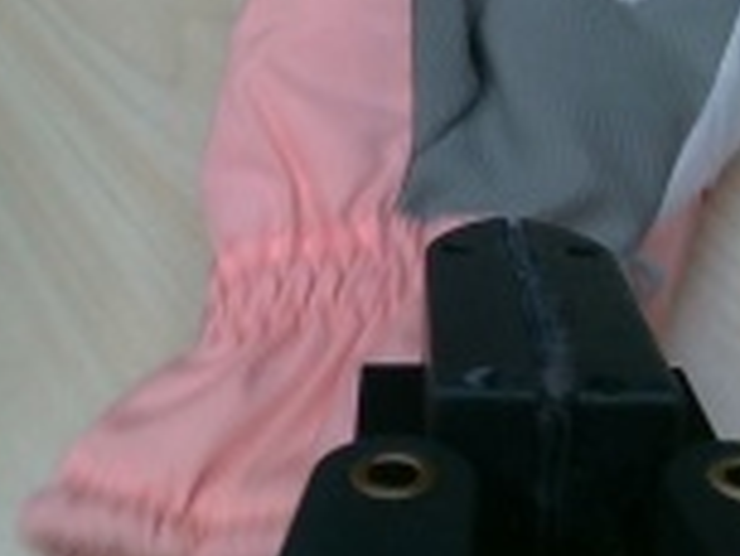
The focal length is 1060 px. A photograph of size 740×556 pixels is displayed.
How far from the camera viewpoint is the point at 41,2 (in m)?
0.277

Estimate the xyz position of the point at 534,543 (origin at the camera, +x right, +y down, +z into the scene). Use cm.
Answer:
(1.2, 1.9, 7.8)

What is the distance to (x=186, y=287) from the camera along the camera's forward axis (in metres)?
0.222

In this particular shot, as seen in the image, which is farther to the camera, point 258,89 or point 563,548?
point 258,89

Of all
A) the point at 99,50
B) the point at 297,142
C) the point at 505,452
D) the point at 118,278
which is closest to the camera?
the point at 505,452

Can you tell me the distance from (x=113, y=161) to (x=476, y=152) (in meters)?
0.096

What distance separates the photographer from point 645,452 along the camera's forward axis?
0.075m

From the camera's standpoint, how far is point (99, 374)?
0.215m

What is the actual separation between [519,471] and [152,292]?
0.518 feet

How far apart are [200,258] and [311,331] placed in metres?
0.059

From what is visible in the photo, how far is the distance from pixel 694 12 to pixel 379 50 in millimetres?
69

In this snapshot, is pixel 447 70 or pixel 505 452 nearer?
pixel 505 452

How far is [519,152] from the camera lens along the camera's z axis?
189 millimetres

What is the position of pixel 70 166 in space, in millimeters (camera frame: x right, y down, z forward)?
(-69, -26, 246)

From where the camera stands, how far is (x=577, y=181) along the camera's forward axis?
18.5 cm

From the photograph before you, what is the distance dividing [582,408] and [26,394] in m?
0.164

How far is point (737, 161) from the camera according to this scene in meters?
0.218

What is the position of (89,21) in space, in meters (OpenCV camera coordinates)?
(-0.072, -0.066, 0.271)

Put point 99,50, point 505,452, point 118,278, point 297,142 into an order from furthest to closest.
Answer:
point 99,50, point 118,278, point 297,142, point 505,452

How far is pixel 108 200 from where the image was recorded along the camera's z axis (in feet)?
0.781

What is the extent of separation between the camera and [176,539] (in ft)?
0.527

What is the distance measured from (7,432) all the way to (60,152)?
71 millimetres
